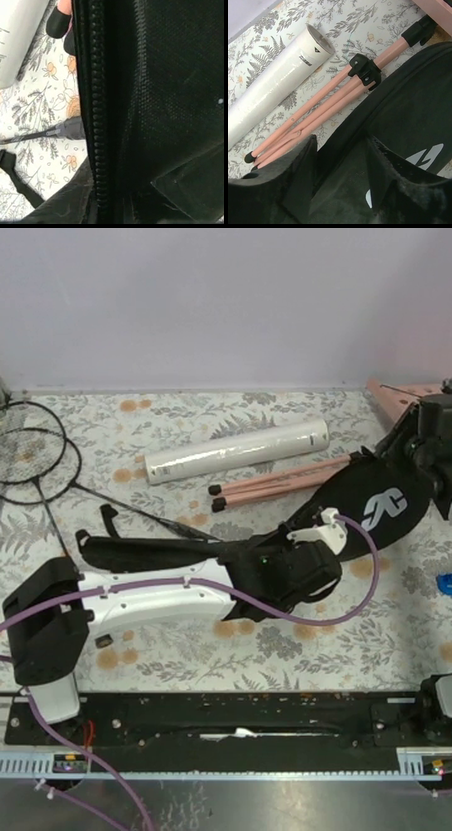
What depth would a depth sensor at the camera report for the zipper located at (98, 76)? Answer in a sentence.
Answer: By my estimate, the zipper located at (98, 76) is 0.079m from the camera.
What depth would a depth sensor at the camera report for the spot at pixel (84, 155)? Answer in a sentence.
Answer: By my estimate, the spot at pixel (84, 155) is 0.380m from the camera.
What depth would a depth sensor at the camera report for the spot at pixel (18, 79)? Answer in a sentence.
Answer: By my estimate, the spot at pixel (18, 79) is 0.462m from the camera.
